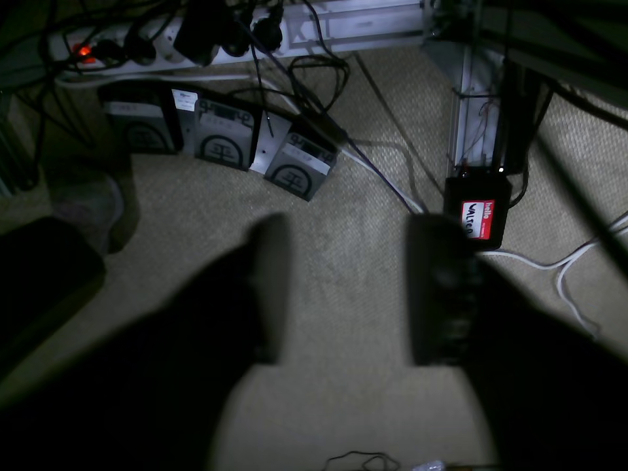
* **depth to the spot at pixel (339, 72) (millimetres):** 556
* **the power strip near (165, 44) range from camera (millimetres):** 482
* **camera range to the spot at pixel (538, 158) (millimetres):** 610
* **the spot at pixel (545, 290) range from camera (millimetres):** 774
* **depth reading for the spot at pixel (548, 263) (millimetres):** 734
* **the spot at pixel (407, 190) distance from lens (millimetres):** 646
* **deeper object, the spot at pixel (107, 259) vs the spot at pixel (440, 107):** spot at pixel (107, 259)
